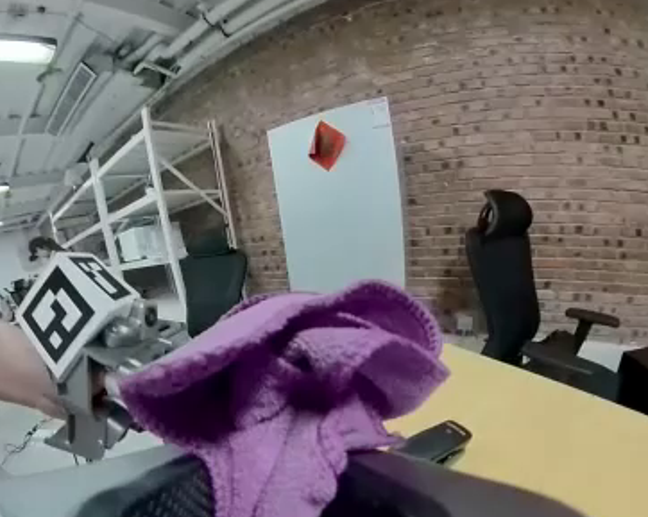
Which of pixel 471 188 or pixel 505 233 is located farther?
pixel 471 188

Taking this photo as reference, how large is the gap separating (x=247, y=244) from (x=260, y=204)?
1.074 feet

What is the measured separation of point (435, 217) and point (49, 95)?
3377 mm

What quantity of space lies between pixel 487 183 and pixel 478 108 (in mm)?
383

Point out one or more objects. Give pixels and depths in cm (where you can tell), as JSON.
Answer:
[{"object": "cloth", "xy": [285, 385]}, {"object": "handset", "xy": [439, 442], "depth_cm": 31.2}]

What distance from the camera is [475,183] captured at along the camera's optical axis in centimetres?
138.2

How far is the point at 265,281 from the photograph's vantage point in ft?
6.711

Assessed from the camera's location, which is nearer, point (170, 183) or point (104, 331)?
point (104, 331)

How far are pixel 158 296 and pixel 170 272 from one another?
265 millimetres

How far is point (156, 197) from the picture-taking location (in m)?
1.438

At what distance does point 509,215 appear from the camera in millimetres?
953

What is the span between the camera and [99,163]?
2.770 metres

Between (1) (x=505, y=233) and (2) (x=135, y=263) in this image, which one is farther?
(2) (x=135, y=263)

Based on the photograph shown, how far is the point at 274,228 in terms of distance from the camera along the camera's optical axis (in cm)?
191.9

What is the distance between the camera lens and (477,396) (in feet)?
1.584

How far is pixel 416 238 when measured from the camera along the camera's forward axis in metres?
1.551

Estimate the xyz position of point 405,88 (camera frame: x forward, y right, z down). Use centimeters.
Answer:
(142.7, 46.7, -92.7)

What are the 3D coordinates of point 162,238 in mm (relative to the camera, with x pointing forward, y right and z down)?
(1885, -1242, -192)
